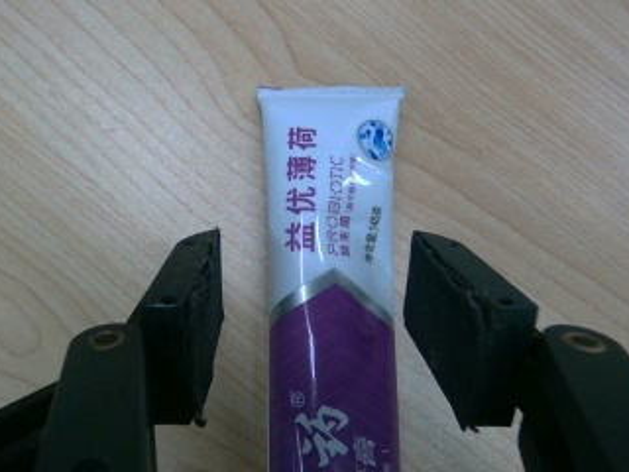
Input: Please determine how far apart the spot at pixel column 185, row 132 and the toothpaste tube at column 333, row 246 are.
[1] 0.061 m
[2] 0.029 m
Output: [1]
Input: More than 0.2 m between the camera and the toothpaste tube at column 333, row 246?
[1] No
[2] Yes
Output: [1]
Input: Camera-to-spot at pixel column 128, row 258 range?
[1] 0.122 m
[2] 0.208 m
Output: [1]
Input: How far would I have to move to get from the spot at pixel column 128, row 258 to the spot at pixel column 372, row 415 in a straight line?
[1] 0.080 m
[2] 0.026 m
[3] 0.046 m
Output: [1]
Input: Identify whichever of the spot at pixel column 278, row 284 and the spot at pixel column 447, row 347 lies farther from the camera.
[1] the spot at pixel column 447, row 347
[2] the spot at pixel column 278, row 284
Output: [2]
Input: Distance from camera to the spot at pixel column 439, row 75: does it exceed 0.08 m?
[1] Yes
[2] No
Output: [1]
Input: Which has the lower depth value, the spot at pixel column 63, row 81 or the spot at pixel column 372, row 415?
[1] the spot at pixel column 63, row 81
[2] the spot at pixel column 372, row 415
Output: [2]
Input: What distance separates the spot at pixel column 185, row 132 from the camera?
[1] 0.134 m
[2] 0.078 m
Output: [1]
